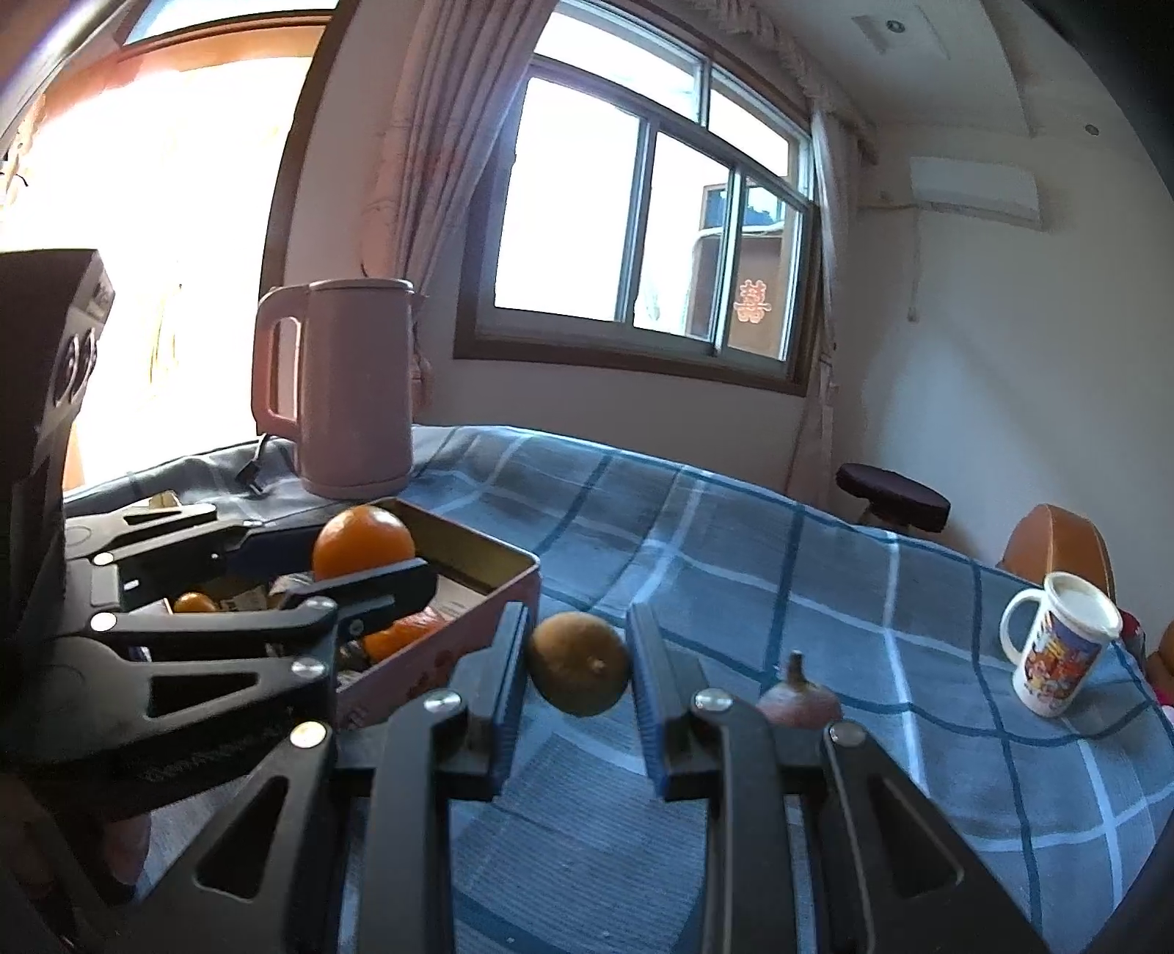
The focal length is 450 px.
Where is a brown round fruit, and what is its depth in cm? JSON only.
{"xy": [577, 660], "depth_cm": 9.9}
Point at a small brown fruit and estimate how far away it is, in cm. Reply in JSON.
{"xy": [797, 704], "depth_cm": 17.6}
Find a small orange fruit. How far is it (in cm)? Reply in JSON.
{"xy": [360, 538], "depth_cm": 13.3}
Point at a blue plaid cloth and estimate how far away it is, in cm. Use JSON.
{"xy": [577, 862], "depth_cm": 13.2}
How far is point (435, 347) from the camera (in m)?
1.114
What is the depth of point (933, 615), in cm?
29.2
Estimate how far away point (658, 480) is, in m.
0.440
